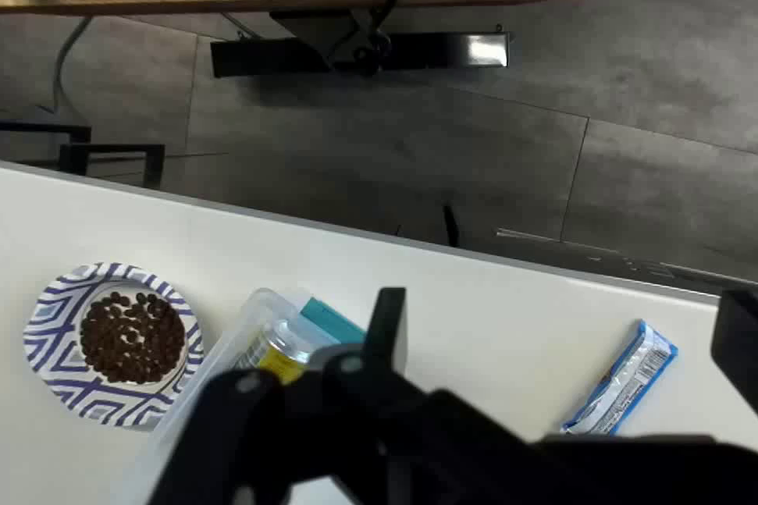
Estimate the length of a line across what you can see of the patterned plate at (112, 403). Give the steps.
Actual size ≈ 14.6 cm
Opposite edges: (65, 405), (157, 278)
Size in pixels = √((157 - 65)² + (405 - 278)²) = 157 px
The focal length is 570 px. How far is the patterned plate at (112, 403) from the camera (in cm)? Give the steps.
Depth = focal length · actual size / size in pixels = 570 · 14.6 / 157 = 53.0 cm
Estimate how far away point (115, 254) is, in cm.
52.3
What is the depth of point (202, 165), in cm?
137.4
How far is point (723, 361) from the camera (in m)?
0.157
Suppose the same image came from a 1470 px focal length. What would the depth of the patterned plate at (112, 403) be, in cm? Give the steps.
Depth = focal length · actual size / size in pixels = 1470 · 14.6 / 157 = 136.7 cm
